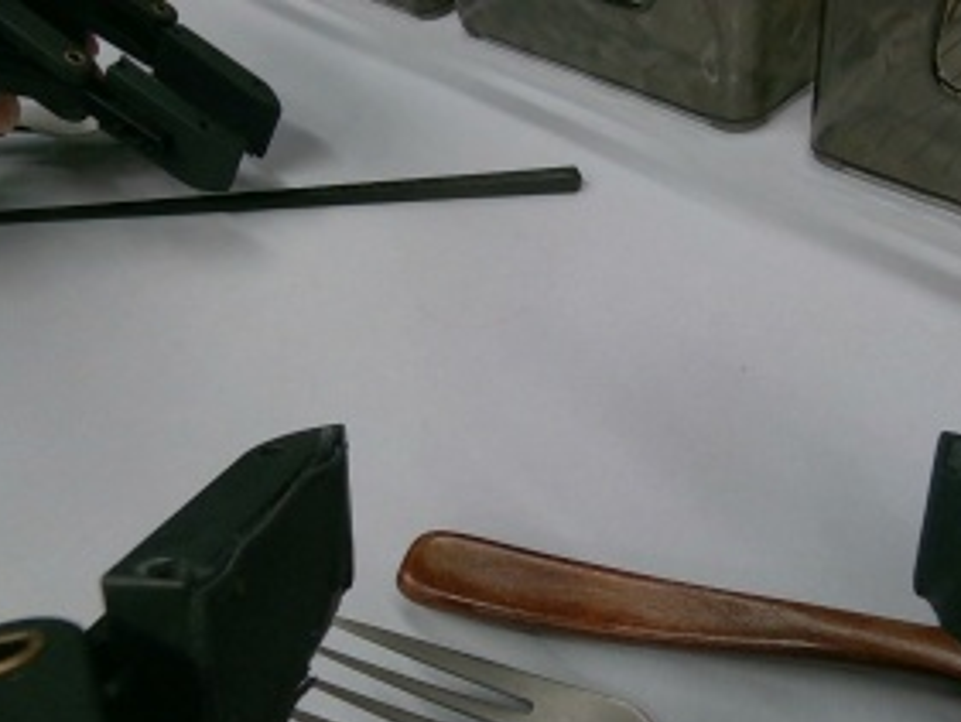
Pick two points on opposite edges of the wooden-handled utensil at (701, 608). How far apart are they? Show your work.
Physical size ≈ 1.2 cm
Opposite edges: (694, 649), (706, 585)
Size in pixels = √((706 − 694)² + (649 − 585)²) = 65 px
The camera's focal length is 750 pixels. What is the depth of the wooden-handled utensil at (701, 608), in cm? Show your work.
Distance = focal length × physical size / size in pixels = 750 × 1.2 / 65 = 13.8 cm
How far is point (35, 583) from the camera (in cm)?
17.3
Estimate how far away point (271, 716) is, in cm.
7.1
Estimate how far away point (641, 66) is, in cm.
24.3
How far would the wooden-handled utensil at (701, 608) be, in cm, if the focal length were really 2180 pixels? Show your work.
Distance = focal length × physical size / size in pixels = 2180 × 1.2 / 65 = 40.2 cm
